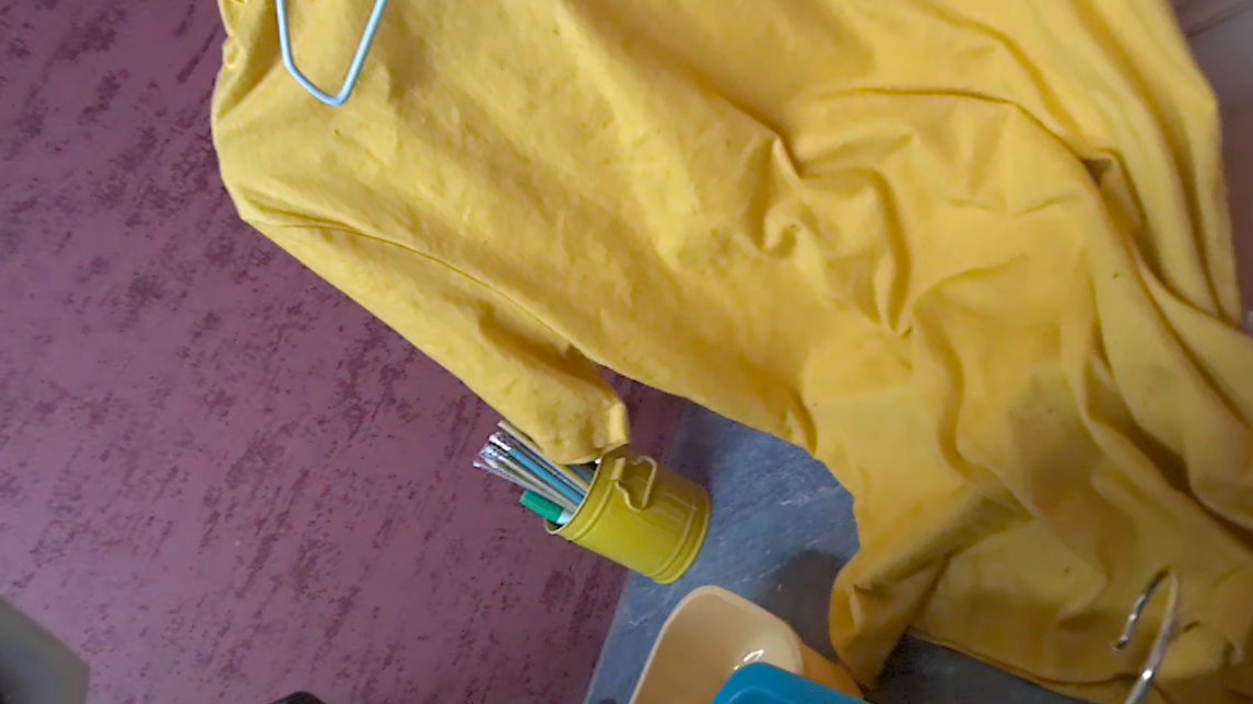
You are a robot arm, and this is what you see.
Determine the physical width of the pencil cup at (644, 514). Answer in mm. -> 110 mm
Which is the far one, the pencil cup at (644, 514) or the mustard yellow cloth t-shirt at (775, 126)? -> The pencil cup
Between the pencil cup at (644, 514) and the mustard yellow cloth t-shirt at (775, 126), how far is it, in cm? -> 32.1 cm
